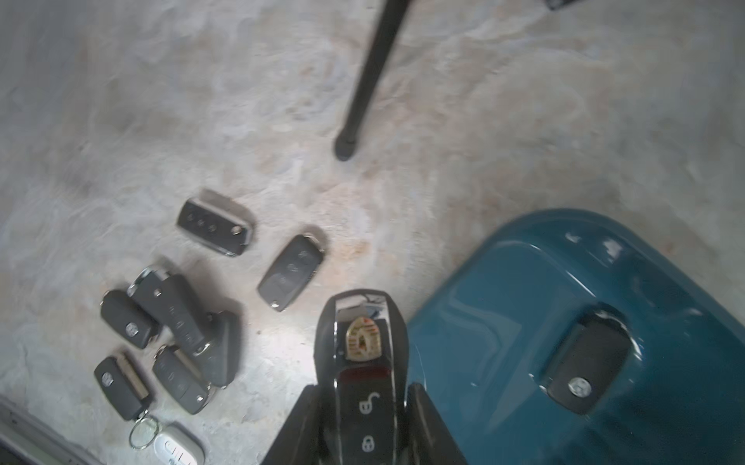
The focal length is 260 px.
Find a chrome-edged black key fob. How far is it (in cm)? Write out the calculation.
Location: (213, 226)
Edge pixels: (180, 211), (248, 243)
Size in the image = √((248 - 180)² + (243 - 211)²) = 75 px
Real size ≈ 7.2 cm
Distance from the camera = focal length · real size / size in the image = 260 · 7.2 / 75 = 25.0 cm
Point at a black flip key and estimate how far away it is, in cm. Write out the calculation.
Location: (293, 268)
Edge pixels: (267, 303), (314, 241)
Size in the image = √((314 - 267)² + (303 - 241)²) = 78 px
Real size ≈ 6.8 cm
Distance from the camera = focal length · real size / size in the image = 260 · 6.8 / 78 = 22.7 cm
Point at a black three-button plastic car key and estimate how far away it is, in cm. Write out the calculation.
Location: (122, 386)
Edge pixels: (104, 359), (141, 415)
Size in the image = √((141 - 104)² + (415 - 359)²) = 67 px
Real size ≈ 6.8 cm
Distance from the camera = focal length · real size / size in the image = 260 · 6.8 / 67 = 26.4 cm
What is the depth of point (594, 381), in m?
0.187
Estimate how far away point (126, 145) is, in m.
0.280
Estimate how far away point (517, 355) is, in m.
0.204
